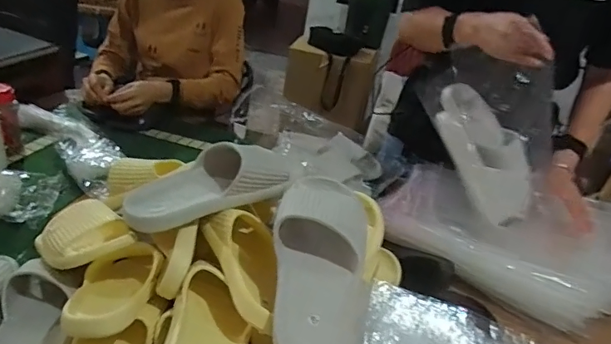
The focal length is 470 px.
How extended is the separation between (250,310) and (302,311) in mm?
58

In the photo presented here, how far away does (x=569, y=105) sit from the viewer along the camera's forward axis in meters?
1.037

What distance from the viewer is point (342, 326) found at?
19.76 inches

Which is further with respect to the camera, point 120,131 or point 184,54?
point 184,54

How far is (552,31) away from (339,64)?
4.552ft

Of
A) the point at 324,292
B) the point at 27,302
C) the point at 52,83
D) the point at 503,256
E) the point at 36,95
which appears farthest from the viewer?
the point at 52,83

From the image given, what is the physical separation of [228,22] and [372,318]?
0.913 meters

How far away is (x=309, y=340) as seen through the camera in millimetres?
488

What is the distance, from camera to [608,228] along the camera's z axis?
0.867 metres

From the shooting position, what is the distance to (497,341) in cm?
63.3

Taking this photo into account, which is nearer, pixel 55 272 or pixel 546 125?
pixel 55 272

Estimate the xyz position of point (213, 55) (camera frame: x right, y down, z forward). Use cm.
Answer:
(-24.7, -30.3, 125.1)

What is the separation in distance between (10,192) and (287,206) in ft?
1.686

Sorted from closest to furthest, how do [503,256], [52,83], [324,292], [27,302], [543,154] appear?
1. [324,292]
2. [27,302]
3. [503,256]
4. [543,154]
5. [52,83]

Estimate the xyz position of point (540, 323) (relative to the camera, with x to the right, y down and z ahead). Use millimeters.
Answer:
(355, 233, 738)

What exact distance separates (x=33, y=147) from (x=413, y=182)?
0.803 metres

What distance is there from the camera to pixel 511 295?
0.747m

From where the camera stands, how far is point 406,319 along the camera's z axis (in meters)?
0.612

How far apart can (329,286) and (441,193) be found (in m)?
0.518

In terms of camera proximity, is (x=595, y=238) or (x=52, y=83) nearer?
(x=595, y=238)

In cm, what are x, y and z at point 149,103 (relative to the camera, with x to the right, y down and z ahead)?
(-37.3, -16.1, 110.4)

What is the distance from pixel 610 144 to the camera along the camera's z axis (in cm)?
214.6

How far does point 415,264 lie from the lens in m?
0.720
